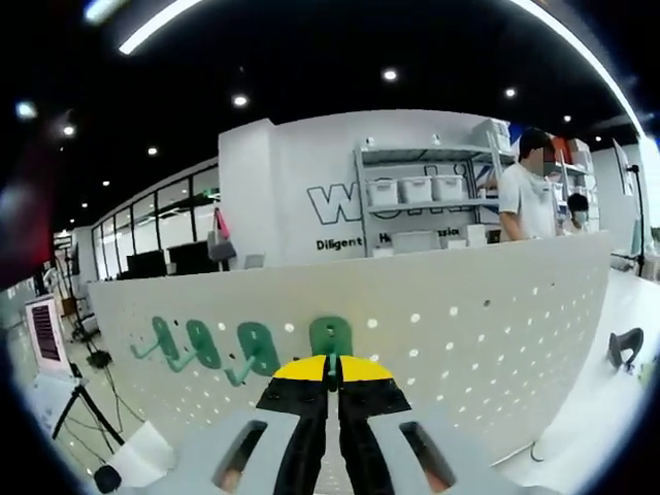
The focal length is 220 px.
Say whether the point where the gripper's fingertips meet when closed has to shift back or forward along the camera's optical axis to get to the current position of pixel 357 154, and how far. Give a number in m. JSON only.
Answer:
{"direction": "forward", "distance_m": 1.639}

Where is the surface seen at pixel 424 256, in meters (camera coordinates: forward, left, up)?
(0.114, -0.051, -0.001)

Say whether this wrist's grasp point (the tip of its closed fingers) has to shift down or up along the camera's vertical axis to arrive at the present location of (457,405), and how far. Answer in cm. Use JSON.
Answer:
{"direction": "down", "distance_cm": 7.1}

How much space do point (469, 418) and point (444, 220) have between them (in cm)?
256.2

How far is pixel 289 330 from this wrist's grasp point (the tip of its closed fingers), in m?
0.04

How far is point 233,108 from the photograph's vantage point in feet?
7.16

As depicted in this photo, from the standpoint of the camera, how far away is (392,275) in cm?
11.7

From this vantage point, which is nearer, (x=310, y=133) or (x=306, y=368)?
(x=306, y=368)

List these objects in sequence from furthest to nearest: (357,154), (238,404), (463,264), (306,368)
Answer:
(357,154)
(238,404)
(463,264)
(306,368)

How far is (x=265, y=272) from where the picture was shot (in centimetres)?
12.3

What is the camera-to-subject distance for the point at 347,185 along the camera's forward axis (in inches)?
96.11

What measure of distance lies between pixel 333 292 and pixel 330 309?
0.43 inches

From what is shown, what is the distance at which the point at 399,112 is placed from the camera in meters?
2.25

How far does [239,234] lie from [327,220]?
3.431 feet

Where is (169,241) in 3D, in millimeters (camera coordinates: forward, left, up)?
(3264, 3084, 255)

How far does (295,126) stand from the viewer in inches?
94.19

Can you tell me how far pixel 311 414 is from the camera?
0.06 meters

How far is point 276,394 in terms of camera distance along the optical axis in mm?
67

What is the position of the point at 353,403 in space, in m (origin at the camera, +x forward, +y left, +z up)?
(0.064, -0.007, -0.052)

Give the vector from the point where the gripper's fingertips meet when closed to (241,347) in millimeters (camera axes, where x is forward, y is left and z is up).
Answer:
(6, 76, -9)

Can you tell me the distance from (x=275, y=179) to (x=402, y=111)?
1827 mm

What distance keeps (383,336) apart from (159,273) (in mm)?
2928

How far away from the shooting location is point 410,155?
1.96 metres

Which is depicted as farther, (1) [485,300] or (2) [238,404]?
(2) [238,404]

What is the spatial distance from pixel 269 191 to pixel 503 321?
244.6 cm

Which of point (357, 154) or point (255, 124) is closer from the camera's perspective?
point (357, 154)

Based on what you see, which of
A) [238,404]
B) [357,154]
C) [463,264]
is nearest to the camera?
[463,264]
